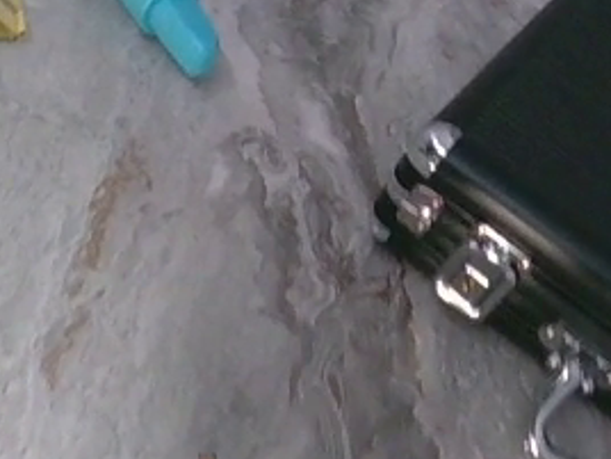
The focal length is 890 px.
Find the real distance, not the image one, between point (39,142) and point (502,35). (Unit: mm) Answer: 280 mm
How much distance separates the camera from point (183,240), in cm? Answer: 36.0 cm
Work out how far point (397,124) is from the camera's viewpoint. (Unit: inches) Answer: 17.6 in
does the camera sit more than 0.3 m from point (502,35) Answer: yep
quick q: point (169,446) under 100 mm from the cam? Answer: nope
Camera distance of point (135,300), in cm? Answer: 33.4 cm
